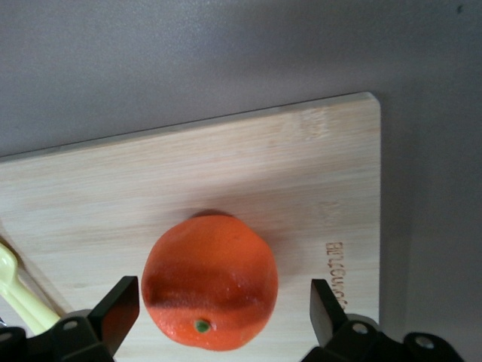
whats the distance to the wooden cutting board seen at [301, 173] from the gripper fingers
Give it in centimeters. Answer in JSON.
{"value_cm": 8.0}
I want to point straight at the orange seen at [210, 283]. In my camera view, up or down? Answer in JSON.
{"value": "up"}
